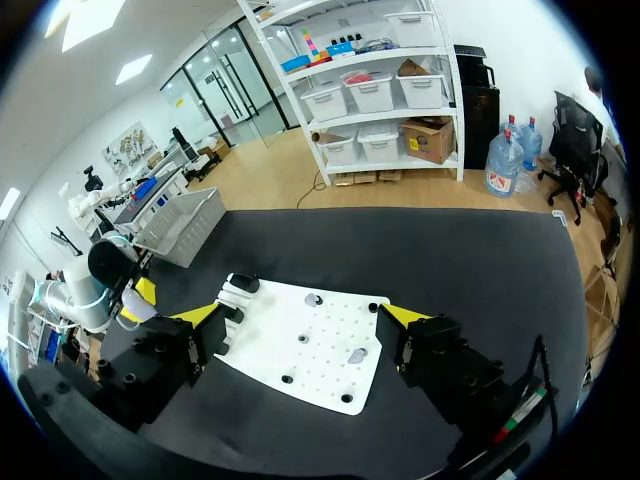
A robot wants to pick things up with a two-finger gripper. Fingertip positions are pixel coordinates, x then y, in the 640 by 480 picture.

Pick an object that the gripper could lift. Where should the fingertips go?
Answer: [[308, 291], [321, 316]]

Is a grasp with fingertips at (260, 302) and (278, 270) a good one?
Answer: No

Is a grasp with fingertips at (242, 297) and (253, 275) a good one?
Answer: Yes

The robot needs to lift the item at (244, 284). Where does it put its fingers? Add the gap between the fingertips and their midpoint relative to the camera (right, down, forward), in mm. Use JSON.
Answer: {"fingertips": [[238, 302], [257, 270]], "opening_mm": 68, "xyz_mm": [-102, 92, 348]}

